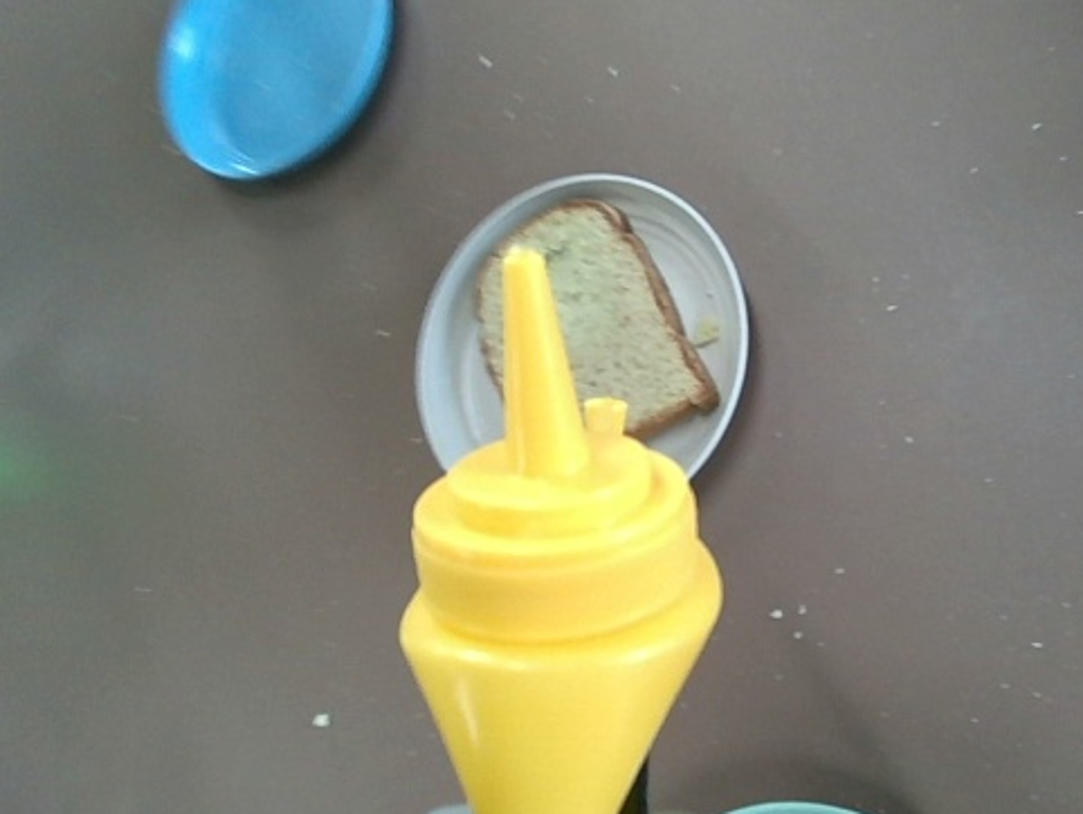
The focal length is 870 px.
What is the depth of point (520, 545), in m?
0.106
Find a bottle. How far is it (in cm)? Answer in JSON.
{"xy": [560, 617], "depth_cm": 10.5}
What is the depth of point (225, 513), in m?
0.589
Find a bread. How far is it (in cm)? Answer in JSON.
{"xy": [630, 351], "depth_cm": 45.9}
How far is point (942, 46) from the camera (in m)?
0.438
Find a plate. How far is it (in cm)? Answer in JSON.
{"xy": [459, 401], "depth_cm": 50.6}
